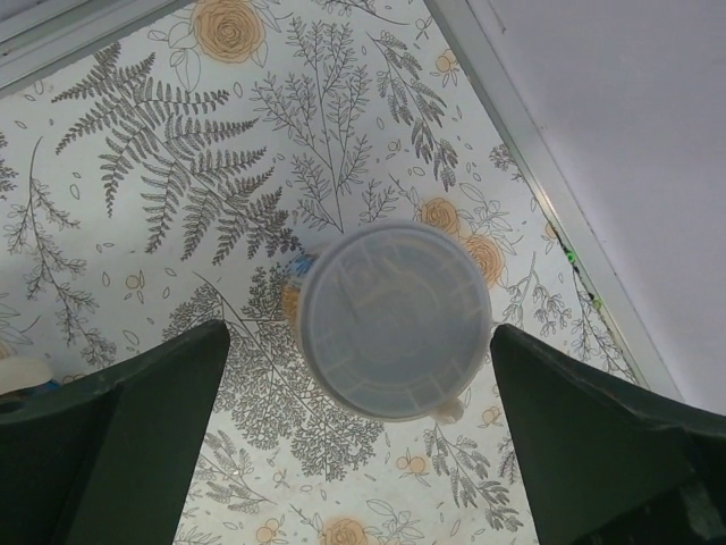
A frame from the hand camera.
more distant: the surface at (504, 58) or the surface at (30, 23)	the surface at (504, 58)
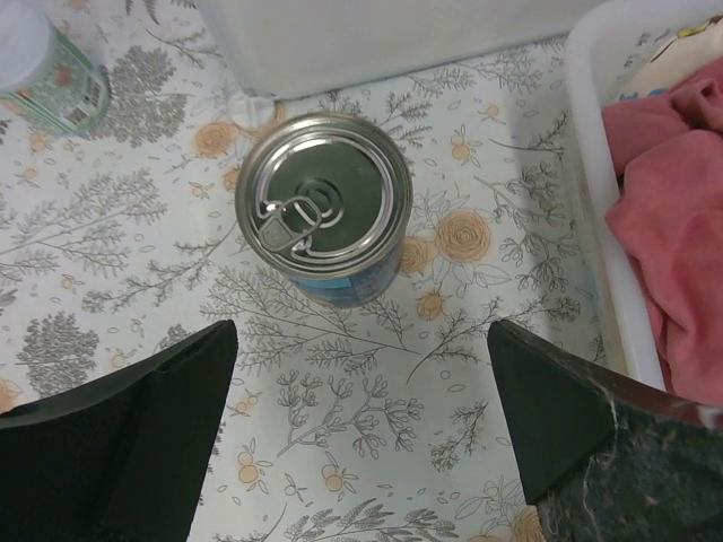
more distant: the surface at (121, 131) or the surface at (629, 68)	the surface at (121, 131)
